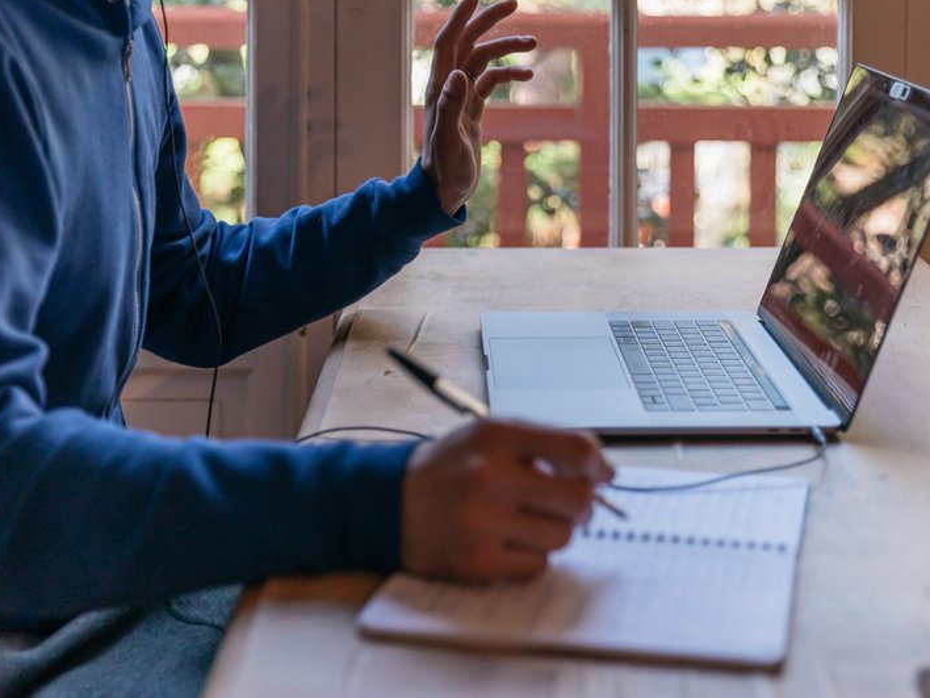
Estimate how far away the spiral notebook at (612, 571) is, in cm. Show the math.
Edge pixels: (369, 599), (790, 630)
Actual span ≈ 22.1 cm
Span in pixels = √((790 - 369)² + (630 - 599)²) = 422 px
Focal length ≈ 1410 px
Distance = focal length · actual span / span in pixels = 1410 · 22.1 / 422 = 73.8 cm
